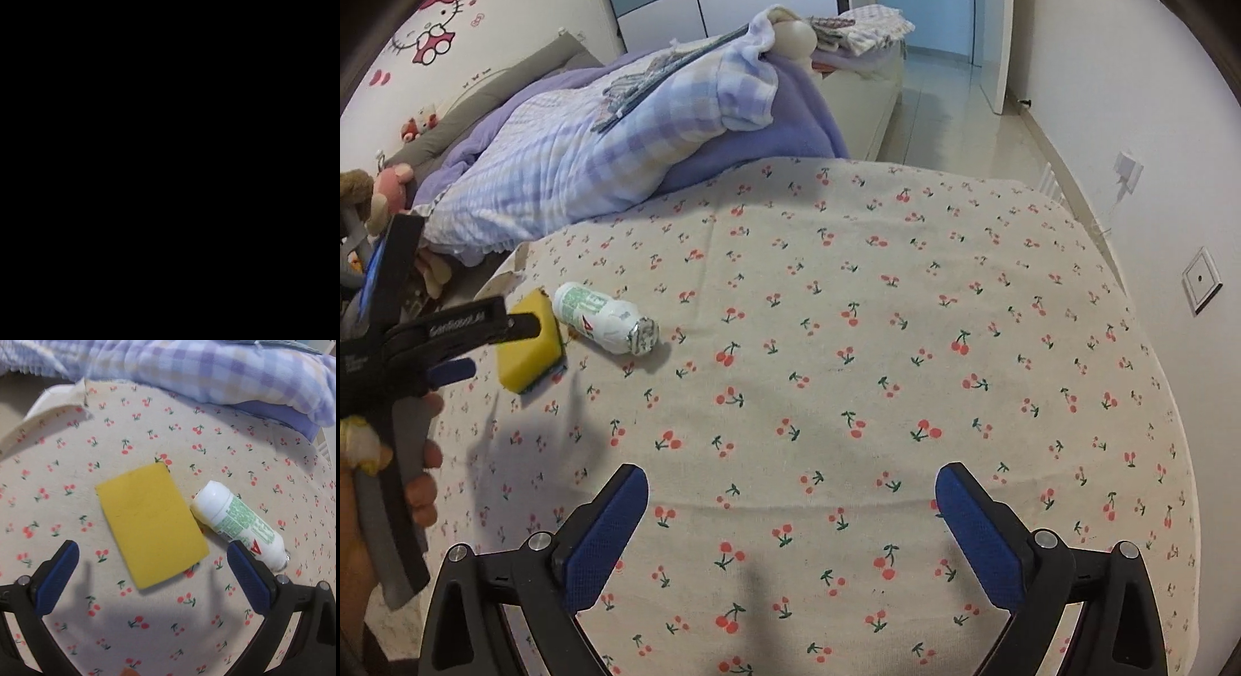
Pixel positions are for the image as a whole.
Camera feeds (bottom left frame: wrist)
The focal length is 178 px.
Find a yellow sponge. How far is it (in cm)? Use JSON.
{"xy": [152, 523], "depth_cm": 12.4}
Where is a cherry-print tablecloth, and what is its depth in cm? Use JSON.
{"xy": [102, 447], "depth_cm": 17.9}
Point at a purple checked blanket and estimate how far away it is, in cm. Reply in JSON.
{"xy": [159, 351], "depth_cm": 18.8}
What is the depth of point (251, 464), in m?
0.197
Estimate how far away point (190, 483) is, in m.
0.176
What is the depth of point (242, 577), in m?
0.083
